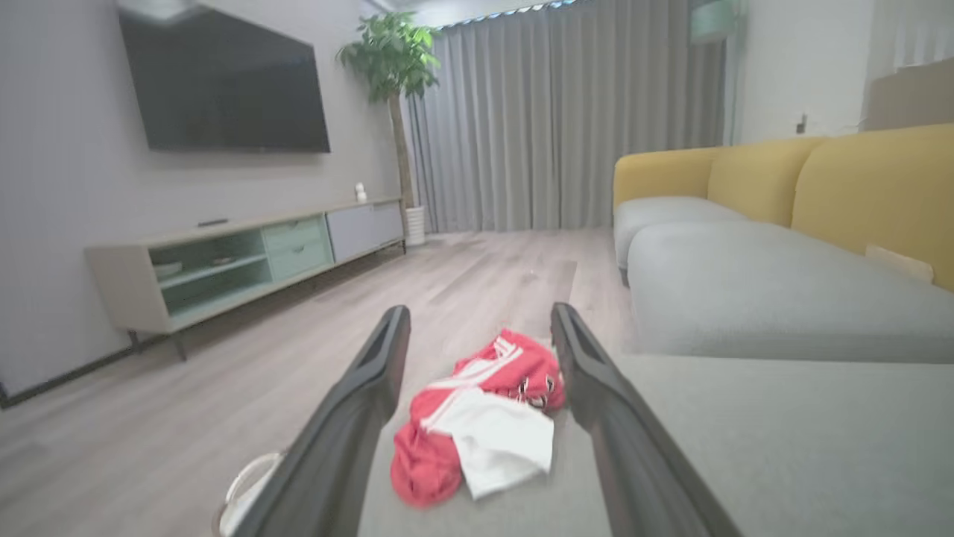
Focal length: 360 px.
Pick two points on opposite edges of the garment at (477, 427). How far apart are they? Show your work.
True size ≈ 13.6 cm
Opposite edges: (442, 378), (516, 483)
Size in pixels = sqrt((516 - 442)^2 + (483 - 378)^2) = 128 px
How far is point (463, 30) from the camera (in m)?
3.644
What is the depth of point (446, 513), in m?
0.302
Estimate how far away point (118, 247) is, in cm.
137.4
